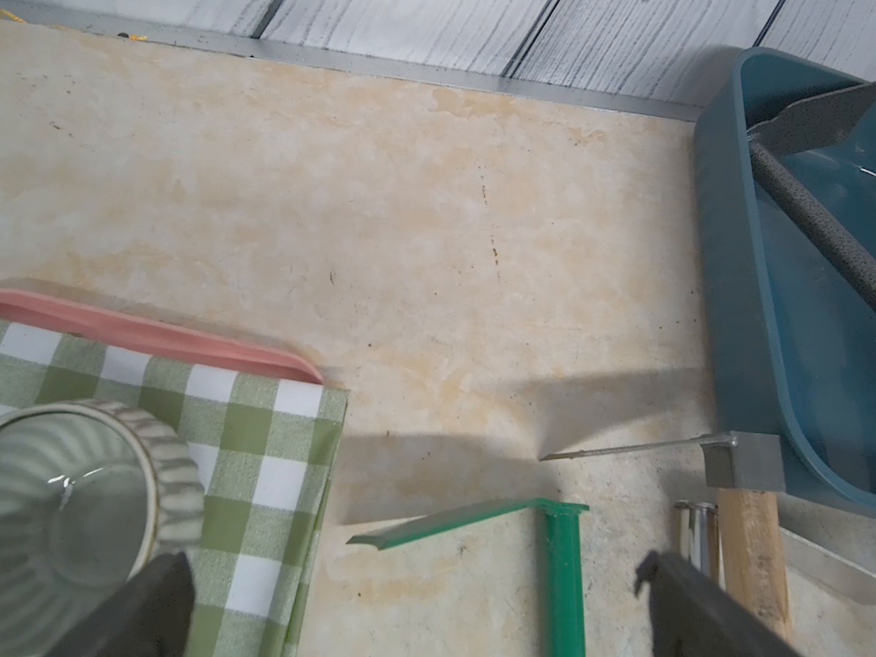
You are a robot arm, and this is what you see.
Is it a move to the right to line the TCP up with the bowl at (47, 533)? Nope
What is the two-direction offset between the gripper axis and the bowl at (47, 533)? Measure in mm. Left 176 mm and down 116 mm
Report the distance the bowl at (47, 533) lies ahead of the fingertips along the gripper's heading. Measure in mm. 98 mm
